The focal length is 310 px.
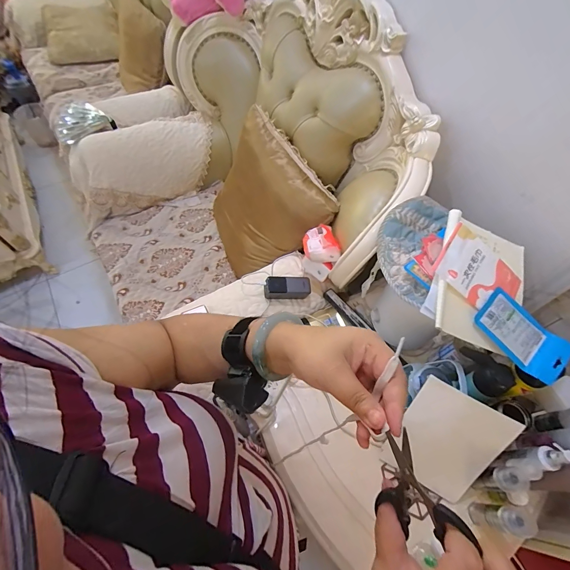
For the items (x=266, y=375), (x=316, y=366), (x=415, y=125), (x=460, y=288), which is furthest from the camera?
(x=415, y=125)

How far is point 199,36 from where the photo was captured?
1281 millimetres

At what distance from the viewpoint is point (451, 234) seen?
62.5 cm

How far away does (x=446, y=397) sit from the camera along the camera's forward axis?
651mm

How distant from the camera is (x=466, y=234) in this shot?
62.8cm

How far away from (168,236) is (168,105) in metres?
0.715

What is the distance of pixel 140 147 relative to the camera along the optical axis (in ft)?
4.245

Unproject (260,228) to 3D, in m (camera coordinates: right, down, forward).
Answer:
(-0.088, -0.206, 1.118)

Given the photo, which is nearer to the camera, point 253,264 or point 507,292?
point 507,292

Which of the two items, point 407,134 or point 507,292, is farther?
point 407,134

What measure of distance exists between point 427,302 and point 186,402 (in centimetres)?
48.1

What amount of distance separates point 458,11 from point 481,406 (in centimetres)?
89.1

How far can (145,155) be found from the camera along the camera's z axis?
1308mm

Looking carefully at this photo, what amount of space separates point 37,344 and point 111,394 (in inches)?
2.88

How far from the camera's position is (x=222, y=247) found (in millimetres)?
1299

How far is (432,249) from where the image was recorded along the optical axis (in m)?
0.662

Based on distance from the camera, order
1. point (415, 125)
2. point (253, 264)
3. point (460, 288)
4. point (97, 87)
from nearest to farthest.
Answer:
1. point (460, 288)
2. point (415, 125)
3. point (253, 264)
4. point (97, 87)

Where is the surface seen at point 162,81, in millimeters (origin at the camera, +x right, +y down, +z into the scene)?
(-671, -1112, 1682)

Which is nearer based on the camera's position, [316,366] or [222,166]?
[316,366]

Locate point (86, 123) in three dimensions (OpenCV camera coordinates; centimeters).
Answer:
(-86.4, -70.2, 134.4)

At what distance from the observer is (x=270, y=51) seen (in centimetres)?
108.2

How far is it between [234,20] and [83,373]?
1.495 meters

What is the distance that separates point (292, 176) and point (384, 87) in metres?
0.344
